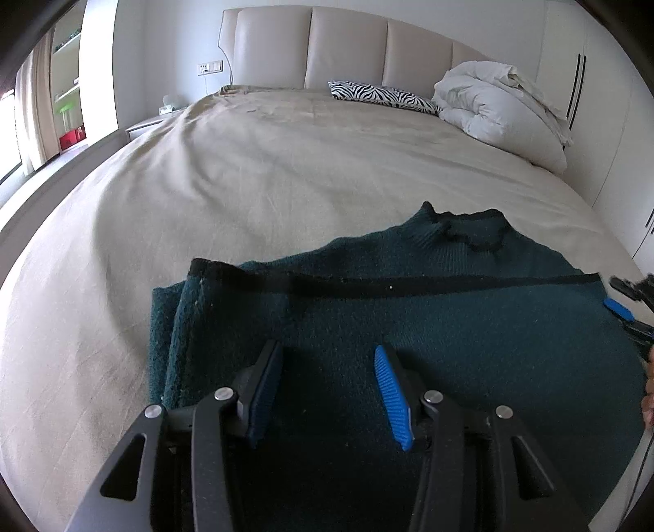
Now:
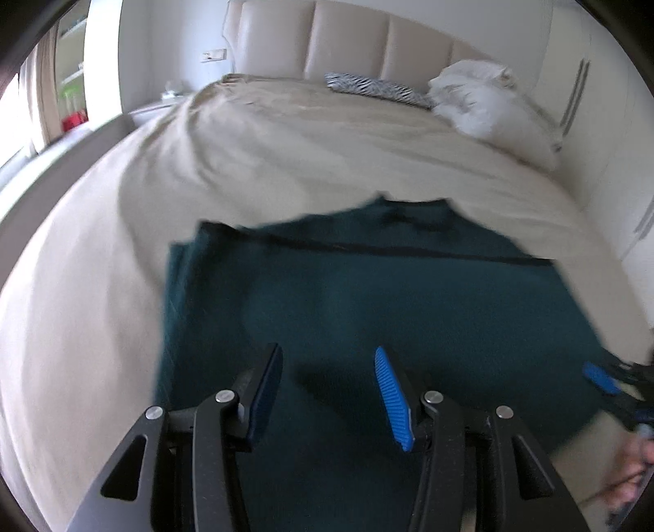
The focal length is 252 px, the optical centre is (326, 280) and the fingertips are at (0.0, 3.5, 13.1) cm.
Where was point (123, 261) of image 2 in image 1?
[94, 304]
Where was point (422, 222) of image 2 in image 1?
[474, 239]
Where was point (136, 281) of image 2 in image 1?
[109, 333]
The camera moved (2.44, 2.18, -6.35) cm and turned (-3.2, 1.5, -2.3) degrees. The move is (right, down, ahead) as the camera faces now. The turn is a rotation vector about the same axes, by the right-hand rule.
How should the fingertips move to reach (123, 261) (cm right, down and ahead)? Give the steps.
Same point in image 1: (94, 304)
Lens distortion: too large to triangulate
Depth by eye ≈ 17.8 cm
Right of the camera ≈ -19.0 cm
Down from the camera ≈ -1.8 cm
From the fingertips = (right, down, depth) - fingertips = (-19.0, -1.8, 17.8) - (0.0, 3.5, 13.1) = (-19.0, -5.3, 4.7) cm
Would the fingertips close on that exact spot? no
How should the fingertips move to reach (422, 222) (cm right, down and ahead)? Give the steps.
Same point in image 1: (474, 239)
Lens distortion: too large to triangulate
Depth by eye ≈ 27.0 cm
Right of the camera ≈ 11.0 cm
Down from the camera ≈ -6.7 cm
From the fingertips = (right, down, depth) - fingertips = (11.0, -6.7, 27.0) - (0.0, 3.5, 13.1) = (11.0, -10.2, 13.9) cm
Would the fingertips close on that exact spot? no
